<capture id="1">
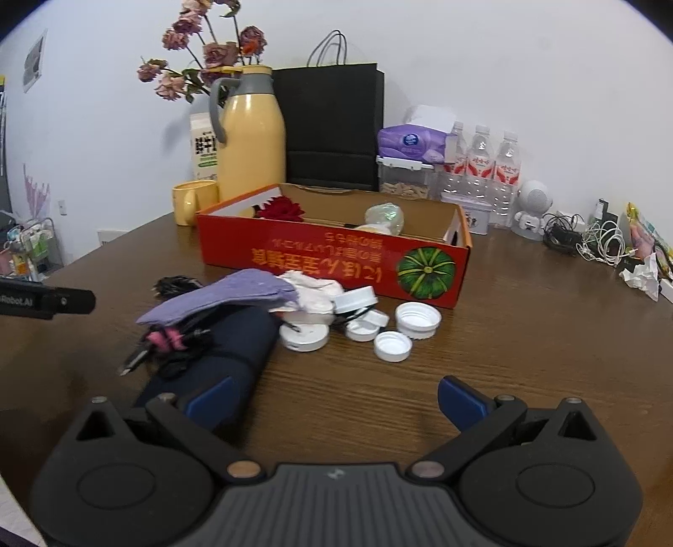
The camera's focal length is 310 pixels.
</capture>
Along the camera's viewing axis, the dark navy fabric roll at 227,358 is 205 millimeters out.
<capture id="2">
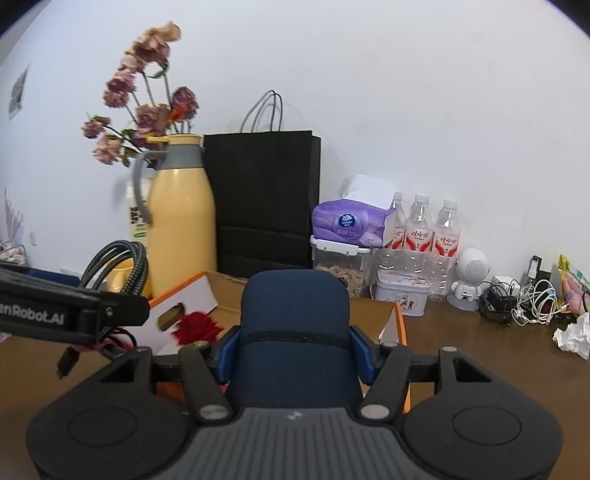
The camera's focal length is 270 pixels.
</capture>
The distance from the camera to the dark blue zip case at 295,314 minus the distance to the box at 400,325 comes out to -204 millimeters.
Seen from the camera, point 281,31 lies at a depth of 501 millimeters.
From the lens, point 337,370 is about 104 millimeters away.
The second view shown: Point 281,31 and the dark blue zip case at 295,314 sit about 717 millimeters from each other.
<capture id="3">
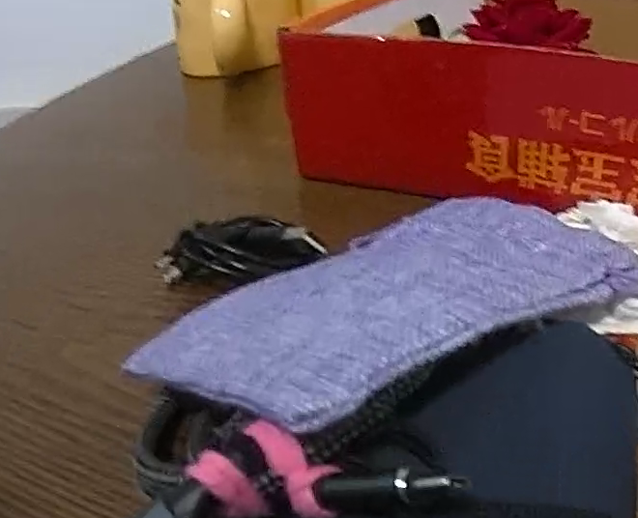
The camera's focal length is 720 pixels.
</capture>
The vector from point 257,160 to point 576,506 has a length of 284 millimeters.
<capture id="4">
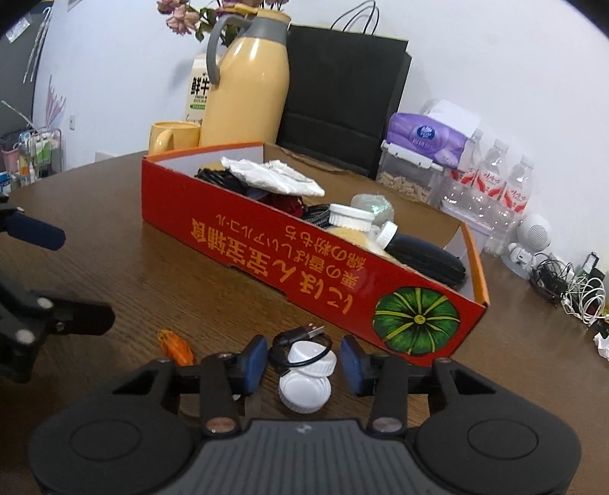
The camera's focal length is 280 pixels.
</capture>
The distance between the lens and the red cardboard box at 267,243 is 208 millimeters.
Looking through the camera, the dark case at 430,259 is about 213 millimeters away.
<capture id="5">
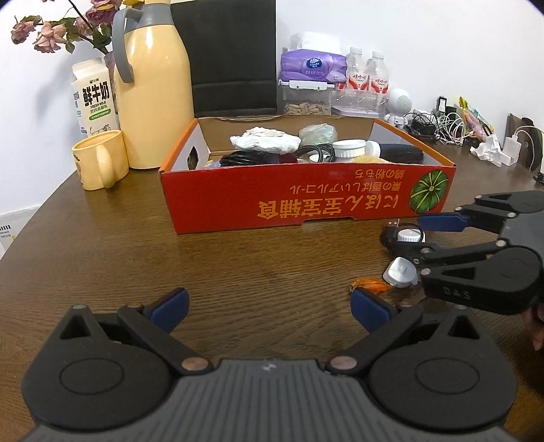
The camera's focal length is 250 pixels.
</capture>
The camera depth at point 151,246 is 240 millimeters.
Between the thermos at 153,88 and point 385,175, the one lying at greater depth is the thermos at 153,88.
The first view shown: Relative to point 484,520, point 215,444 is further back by 25 millimeters.
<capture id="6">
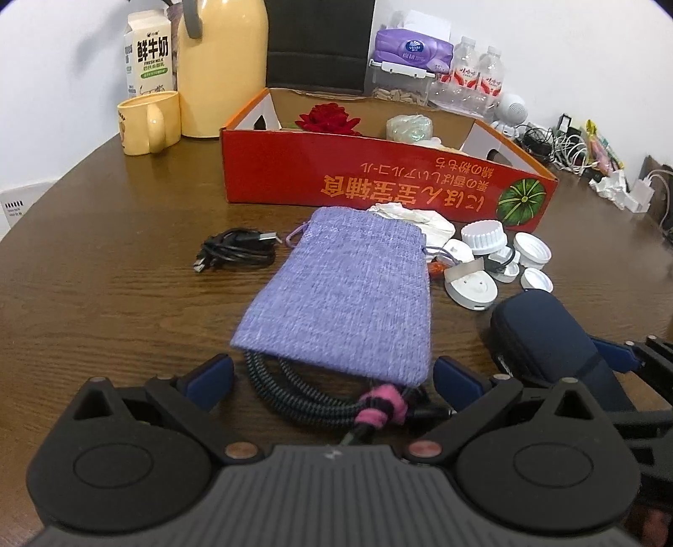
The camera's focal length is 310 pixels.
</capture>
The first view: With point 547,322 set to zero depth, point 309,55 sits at 291 millimeters.
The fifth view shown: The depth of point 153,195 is 326 millimeters.
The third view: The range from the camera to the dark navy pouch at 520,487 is 122 millimeters.
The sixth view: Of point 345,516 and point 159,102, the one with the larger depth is point 159,102.
